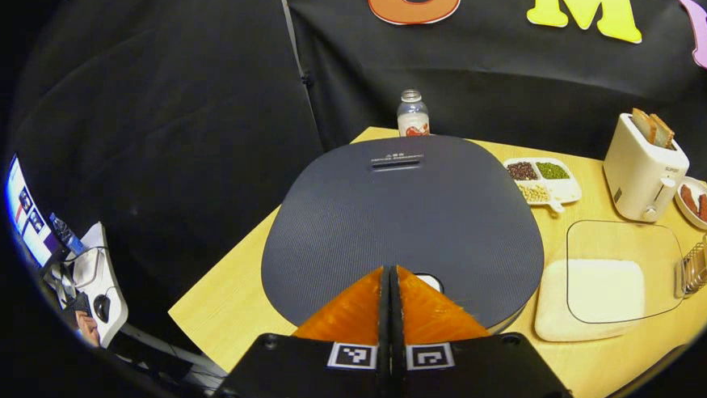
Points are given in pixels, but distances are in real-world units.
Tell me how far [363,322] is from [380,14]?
2.505 feet

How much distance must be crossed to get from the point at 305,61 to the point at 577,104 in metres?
0.862

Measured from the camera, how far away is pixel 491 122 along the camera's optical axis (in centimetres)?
58.5

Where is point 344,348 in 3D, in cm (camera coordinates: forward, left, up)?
(7.5, 0.6, -5.8)

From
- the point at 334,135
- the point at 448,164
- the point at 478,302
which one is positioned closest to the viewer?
the point at 478,302

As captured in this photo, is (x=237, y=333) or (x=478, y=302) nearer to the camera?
(x=478, y=302)

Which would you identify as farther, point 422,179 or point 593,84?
point 593,84

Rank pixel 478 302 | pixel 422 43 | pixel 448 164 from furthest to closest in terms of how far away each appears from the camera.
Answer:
pixel 422 43, pixel 448 164, pixel 478 302

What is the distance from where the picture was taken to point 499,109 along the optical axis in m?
0.551

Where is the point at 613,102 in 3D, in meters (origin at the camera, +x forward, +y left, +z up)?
(0.348, -0.641, 0.249)

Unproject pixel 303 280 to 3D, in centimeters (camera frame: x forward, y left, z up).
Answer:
(16.6, 3.5, -6.3)

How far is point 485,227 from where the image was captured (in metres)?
0.162

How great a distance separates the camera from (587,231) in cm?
23.7

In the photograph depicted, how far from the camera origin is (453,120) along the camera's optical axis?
63.8 cm

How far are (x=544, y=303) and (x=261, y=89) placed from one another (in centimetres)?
90.8

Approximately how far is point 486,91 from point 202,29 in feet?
2.728

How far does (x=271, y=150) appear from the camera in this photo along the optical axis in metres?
0.854

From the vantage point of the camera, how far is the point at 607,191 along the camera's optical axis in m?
0.319

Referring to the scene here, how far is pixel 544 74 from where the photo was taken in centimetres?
42.3

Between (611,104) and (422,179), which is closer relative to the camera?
(422,179)

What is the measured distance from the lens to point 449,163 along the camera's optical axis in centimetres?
21.6

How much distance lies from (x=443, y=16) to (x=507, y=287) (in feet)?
2.227

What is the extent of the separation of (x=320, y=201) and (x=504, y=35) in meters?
0.613
